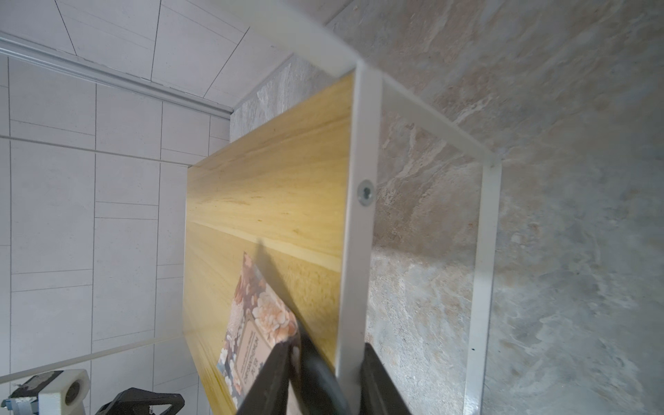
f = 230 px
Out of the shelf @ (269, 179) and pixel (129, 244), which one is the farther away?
pixel (129, 244)
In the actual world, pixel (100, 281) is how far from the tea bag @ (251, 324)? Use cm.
72.3cm
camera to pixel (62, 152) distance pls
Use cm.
53.9cm
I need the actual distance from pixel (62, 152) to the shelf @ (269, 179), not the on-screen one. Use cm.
72.4cm
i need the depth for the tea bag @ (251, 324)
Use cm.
12.2cm
